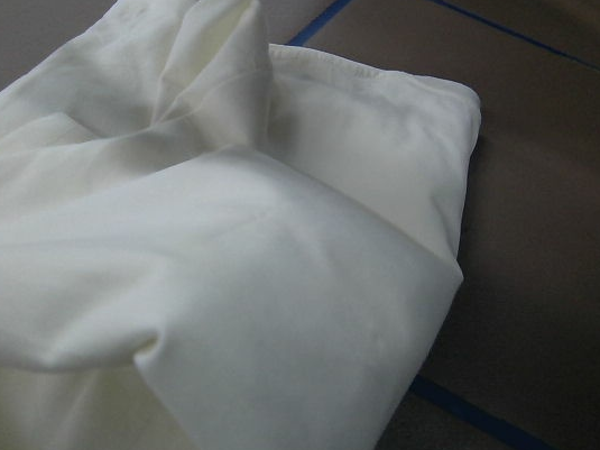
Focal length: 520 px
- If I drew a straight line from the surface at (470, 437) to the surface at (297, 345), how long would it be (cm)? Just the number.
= 9.3
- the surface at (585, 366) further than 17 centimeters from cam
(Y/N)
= Y
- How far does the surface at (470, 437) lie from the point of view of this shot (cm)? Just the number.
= 21.4
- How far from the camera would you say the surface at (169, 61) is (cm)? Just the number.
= 28.3
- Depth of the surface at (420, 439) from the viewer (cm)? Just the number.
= 20.9
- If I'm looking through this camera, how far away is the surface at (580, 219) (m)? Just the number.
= 0.325
